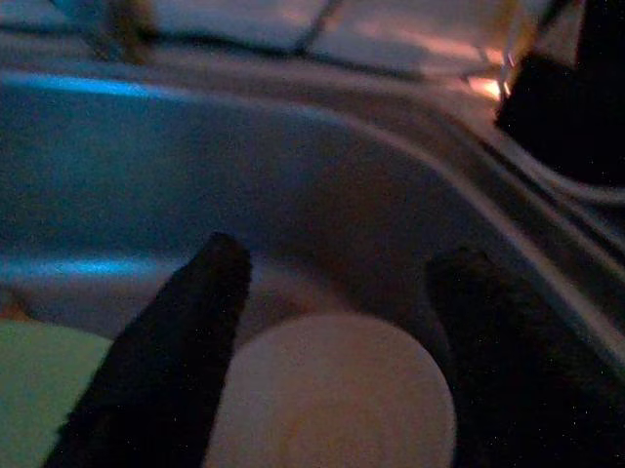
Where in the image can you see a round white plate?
(337,400)

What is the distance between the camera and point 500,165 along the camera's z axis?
0.256 metres

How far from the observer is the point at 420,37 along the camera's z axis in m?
0.374

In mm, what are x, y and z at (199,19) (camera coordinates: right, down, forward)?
(-92, -173, 320)

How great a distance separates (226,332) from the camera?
0.258 ft

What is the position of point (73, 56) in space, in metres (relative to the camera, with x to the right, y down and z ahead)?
(-0.168, -0.122, 0.275)

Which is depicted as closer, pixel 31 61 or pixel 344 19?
pixel 31 61

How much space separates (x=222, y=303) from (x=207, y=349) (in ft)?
0.036

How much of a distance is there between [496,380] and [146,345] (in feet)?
0.196

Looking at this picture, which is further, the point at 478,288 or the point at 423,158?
the point at 423,158

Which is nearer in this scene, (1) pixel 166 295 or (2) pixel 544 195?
(1) pixel 166 295

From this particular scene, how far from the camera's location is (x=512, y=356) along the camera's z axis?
0.066 meters

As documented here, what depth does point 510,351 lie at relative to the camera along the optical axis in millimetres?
67

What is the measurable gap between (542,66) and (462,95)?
0.402 feet

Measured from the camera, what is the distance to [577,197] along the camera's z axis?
226 millimetres

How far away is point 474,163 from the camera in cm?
25.5

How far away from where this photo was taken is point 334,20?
0.345 metres

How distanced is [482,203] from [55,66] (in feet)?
0.933
